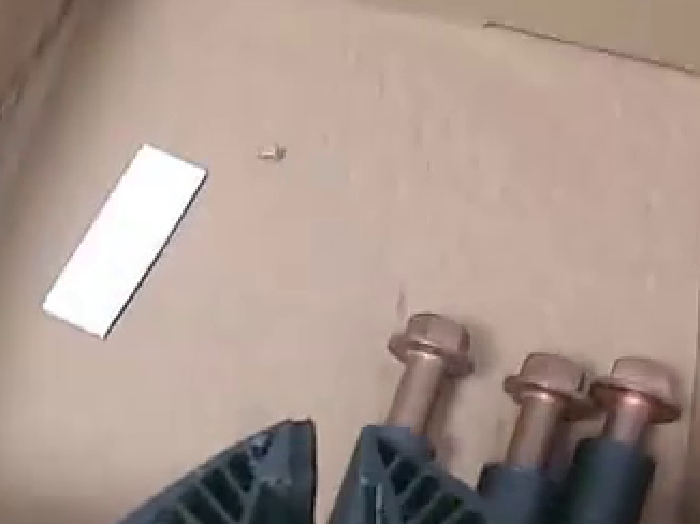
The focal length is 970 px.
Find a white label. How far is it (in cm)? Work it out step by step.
Pixel: (125, 239)
Opposite edges: (72, 324), (177, 157)
Span in the image = √((177 - 72)² + (324 - 157)²) = 197 px
Real span ≈ 5.1 cm
Distance = focal length · real span / span in the image = 970 · 5.1 / 197 = 25.1 cm
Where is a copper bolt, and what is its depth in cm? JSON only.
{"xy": [426, 366], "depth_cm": 22.4}
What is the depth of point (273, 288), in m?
0.24
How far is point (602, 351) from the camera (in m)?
0.24
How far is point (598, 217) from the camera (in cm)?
25.7
